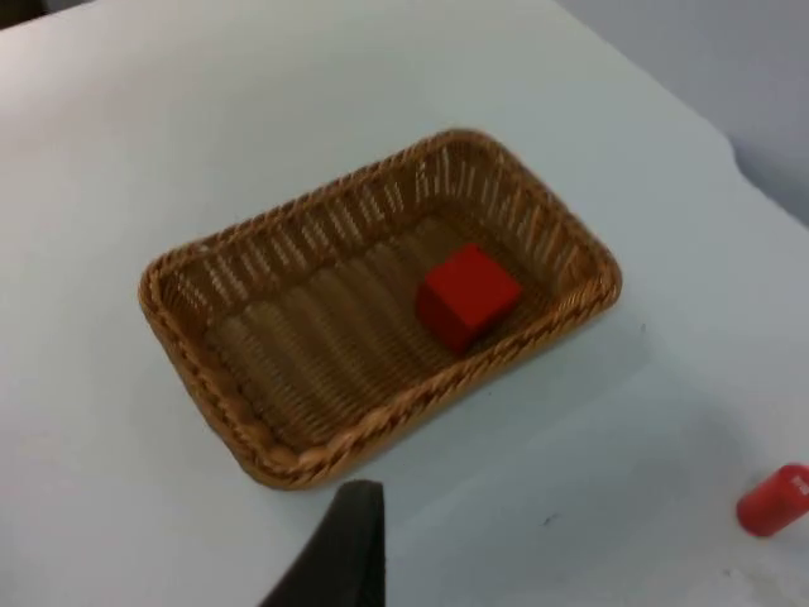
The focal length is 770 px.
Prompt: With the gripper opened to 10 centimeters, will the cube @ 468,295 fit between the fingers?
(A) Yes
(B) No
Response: (A)

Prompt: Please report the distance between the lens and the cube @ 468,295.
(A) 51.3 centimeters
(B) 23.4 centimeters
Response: (A)

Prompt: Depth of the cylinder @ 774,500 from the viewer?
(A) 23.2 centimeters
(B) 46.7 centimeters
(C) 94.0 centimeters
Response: (B)

